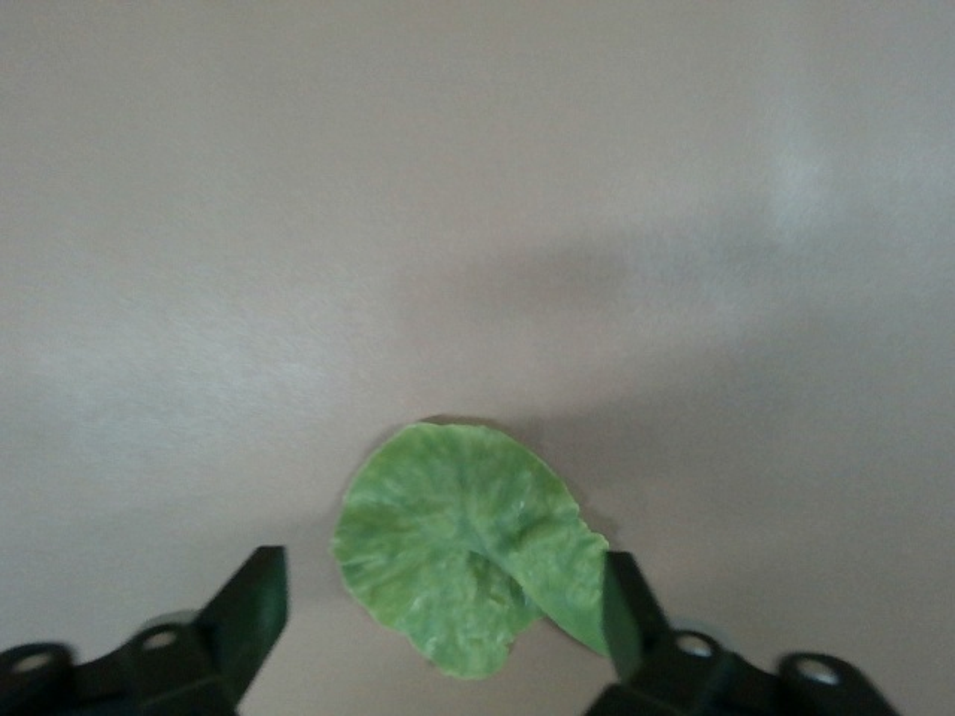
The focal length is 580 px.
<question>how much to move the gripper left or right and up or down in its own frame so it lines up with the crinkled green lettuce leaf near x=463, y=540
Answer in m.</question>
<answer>0.002 m right, 0.021 m down</answer>
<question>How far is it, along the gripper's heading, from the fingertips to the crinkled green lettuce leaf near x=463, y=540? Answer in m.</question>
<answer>0.084 m</answer>
